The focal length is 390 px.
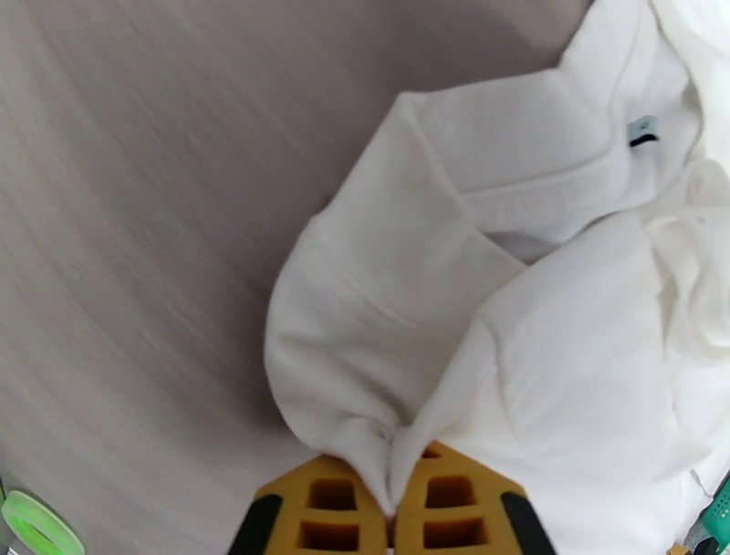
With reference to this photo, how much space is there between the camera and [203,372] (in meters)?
0.084

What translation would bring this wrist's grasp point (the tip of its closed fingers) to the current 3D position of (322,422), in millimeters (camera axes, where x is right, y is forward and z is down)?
(-15, -3, -12)

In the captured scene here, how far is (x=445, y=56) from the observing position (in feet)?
0.281

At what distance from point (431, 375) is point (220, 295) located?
0.183 ft

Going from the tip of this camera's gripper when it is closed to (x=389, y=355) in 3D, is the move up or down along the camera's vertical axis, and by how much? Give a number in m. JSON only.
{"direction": "up", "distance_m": 0.028}

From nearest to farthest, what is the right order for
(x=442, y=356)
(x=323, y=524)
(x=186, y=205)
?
(x=323, y=524) → (x=186, y=205) → (x=442, y=356)

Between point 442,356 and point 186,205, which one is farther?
point 442,356

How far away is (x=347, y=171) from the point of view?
8.5 centimetres

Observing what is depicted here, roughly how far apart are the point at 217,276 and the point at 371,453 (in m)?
0.052

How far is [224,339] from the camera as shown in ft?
0.276

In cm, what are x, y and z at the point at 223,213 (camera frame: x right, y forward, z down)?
(-3.3, 7.9, -1.3)

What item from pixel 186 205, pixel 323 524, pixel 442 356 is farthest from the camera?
pixel 442 356

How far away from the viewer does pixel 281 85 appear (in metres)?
0.077

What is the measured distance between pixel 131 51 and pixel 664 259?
186 millimetres

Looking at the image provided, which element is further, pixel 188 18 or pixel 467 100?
pixel 467 100

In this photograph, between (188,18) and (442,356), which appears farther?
(442,356)

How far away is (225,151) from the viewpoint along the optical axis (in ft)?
0.251

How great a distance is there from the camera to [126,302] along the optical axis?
7.6cm

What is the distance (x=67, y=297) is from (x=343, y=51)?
90 millimetres

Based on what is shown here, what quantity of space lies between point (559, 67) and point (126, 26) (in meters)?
0.123

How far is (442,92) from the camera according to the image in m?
0.087

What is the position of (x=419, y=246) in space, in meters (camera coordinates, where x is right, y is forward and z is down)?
(0.010, 0.092, -0.006)

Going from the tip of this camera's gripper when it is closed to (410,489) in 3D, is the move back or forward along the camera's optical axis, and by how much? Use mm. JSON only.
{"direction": "back", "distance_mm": 27}

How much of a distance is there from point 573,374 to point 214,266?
11.3 cm

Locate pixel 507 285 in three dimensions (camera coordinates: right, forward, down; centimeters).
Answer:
(3.7, 10.2, 0.4)

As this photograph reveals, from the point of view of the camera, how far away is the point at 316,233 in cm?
8.5

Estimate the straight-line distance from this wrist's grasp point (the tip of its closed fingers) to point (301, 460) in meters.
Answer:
0.024
